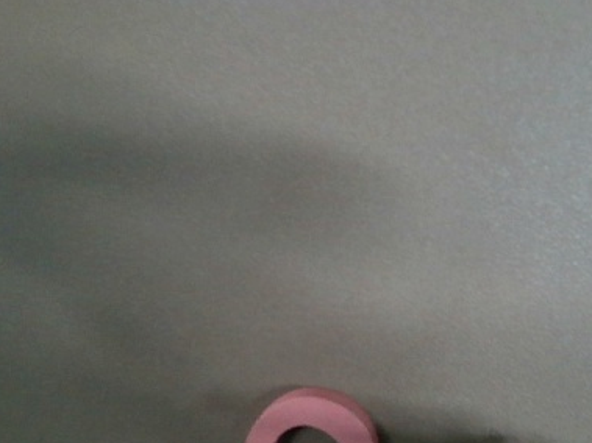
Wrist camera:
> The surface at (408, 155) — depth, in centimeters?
Approx. 14.7 centimeters
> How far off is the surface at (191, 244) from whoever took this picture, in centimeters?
Approx. 15.7 centimeters
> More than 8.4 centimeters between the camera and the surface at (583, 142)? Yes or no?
Yes
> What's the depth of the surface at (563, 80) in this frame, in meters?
Approx. 0.140 meters
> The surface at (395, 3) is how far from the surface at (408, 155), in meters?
Approx. 0.037 meters
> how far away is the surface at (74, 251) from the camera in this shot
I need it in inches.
Approx. 6.4 inches
